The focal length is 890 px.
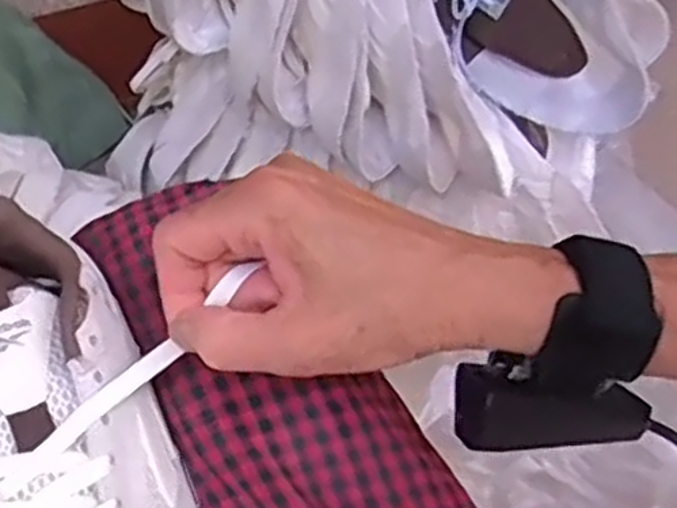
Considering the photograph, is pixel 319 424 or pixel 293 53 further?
pixel 293 53

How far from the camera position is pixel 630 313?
31.7cm

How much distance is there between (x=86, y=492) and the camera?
31.5 cm

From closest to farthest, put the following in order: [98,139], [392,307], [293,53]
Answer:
[392,307], [293,53], [98,139]

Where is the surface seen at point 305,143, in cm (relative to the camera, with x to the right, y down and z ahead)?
(-2.9, -9.2, 73.9)

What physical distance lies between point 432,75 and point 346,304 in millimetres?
392

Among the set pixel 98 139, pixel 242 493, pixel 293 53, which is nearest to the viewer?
pixel 242 493

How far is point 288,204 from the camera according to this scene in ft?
1.036

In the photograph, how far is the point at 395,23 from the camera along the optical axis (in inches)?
26.22

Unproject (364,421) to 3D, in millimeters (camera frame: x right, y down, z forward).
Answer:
(9, 70, 376)

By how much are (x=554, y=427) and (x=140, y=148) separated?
0.611 metres

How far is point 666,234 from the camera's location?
984 millimetres

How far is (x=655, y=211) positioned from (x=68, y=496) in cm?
83.1

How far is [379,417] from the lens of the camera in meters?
0.382

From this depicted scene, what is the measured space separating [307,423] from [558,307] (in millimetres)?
111

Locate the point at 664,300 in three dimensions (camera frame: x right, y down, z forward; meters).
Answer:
(0.110, 0.016, 0.325)

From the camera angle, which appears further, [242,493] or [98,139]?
[98,139]

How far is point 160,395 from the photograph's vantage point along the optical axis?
37.0 centimetres

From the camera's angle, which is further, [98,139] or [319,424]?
[98,139]

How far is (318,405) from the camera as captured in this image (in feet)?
1.210

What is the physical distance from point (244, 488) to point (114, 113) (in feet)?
2.390

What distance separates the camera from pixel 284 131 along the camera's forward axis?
75.5 centimetres

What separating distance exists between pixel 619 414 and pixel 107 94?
0.777 meters
